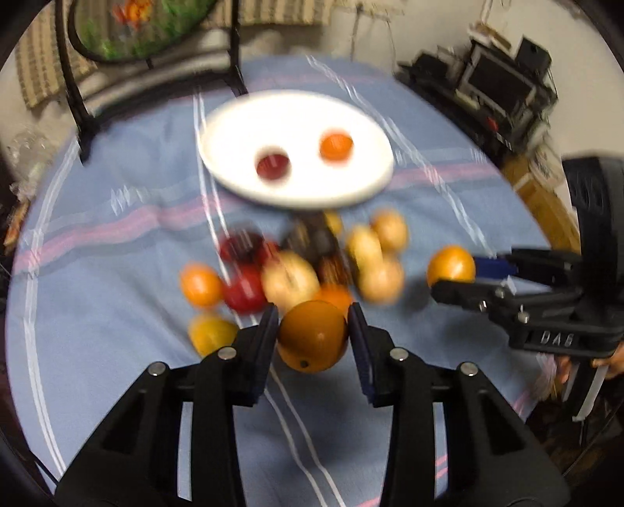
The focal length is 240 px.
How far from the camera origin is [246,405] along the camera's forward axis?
0.064m

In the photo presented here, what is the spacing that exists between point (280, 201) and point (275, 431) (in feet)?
0.666

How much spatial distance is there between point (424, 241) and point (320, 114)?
0.257m

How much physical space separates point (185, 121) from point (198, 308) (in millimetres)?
330

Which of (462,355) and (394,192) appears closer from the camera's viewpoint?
(462,355)

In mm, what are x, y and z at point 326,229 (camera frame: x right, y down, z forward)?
(12, -14, 191)

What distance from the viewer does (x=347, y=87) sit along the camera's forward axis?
0.433 meters

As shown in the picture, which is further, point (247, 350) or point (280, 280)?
point (280, 280)

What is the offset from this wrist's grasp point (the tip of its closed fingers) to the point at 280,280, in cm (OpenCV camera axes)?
(-2.1, -1.2, 3.1)

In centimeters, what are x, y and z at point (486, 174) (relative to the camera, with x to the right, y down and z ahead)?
(33.7, -13.9, 35.6)

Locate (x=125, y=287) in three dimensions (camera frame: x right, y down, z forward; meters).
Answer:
(-0.182, 0.039, 0.180)

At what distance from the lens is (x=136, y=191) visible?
238mm

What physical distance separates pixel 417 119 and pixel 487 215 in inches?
9.54

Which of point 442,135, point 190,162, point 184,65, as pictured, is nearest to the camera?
point 190,162

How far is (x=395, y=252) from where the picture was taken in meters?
0.234

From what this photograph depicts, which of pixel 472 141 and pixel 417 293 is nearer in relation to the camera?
pixel 417 293

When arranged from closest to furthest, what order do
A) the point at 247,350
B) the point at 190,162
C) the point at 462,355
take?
the point at 247,350 → the point at 462,355 → the point at 190,162

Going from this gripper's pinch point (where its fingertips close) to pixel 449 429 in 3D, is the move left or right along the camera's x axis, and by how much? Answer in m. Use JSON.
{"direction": "right", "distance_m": 0.044}

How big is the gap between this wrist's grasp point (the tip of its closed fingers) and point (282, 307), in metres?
0.036

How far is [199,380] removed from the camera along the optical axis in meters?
0.059

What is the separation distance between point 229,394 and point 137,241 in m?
0.225

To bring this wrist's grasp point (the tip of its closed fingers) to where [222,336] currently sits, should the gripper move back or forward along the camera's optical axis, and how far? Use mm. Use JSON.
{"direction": "forward", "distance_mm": 23}

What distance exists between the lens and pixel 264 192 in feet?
0.719

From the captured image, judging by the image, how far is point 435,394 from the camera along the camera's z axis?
6.1 cm

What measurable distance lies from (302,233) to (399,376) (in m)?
0.138

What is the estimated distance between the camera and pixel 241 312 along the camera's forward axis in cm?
17.5

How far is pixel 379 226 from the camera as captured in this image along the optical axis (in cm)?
22.9
